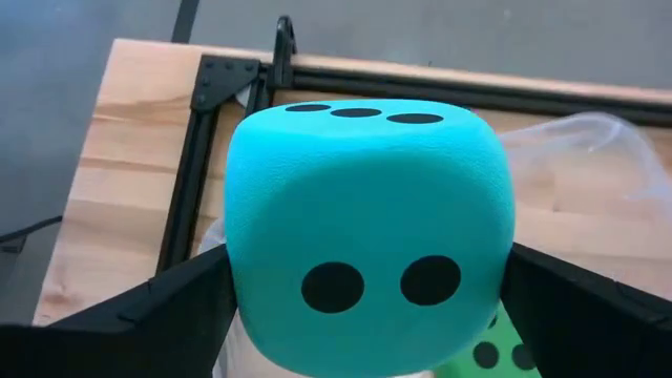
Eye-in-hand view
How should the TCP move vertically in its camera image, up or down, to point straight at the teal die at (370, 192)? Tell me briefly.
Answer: Move the hand up.
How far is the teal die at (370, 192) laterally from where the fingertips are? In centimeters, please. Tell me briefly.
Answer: For the teal die at (370, 192): 0.3 centimeters to the left.
